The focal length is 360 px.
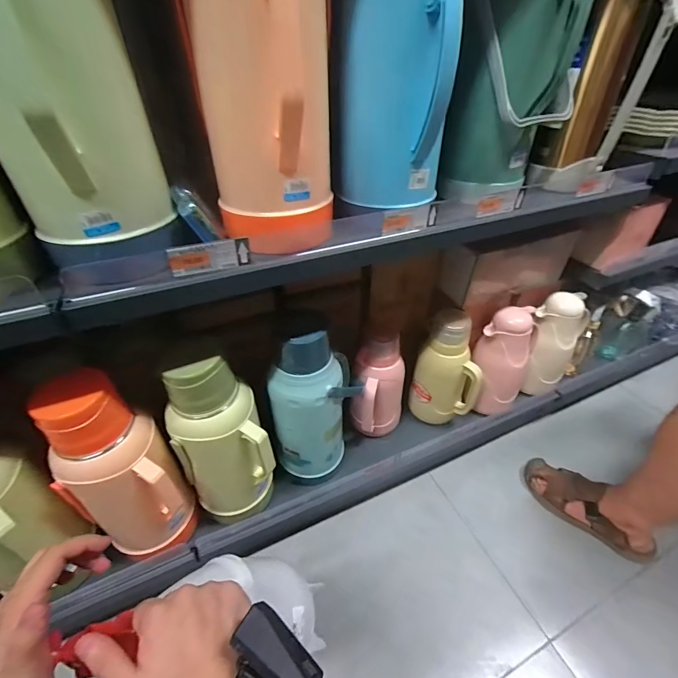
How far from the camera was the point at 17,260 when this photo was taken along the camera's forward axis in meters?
0.420

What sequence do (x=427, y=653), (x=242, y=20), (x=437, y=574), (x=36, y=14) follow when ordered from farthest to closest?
(x=437, y=574) > (x=427, y=653) > (x=242, y=20) > (x=36, y=14)

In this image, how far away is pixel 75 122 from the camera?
1.055 ft

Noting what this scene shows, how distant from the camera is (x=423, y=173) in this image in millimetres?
495

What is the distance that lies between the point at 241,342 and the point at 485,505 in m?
0.707

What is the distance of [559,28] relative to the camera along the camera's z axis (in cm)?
49.1

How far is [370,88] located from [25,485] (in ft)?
2.559

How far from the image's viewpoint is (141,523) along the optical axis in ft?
1.990

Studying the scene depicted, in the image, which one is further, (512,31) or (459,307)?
(459,307)

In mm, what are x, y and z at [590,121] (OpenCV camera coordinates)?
(425, -369, 615)

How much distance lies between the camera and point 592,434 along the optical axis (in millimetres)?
1003

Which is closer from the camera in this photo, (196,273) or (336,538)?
(196,273)

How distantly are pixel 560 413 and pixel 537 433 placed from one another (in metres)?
0.125

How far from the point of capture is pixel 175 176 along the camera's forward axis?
46.0cm

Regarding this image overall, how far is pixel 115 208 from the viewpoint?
0.376m

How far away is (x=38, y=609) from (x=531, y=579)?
2.869 ft

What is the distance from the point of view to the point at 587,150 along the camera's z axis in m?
0.635

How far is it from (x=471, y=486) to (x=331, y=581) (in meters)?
0.413

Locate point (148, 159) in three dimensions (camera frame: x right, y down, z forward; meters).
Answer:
(-0.216, -0.203, 0.412)

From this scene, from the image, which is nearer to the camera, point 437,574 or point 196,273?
point 196,273

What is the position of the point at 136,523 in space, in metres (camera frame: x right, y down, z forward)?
(-0.335, 0.305, 0.602)

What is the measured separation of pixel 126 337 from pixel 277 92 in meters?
0.389

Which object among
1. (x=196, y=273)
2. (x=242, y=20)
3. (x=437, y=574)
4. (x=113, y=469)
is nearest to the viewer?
(x=242, y=20)
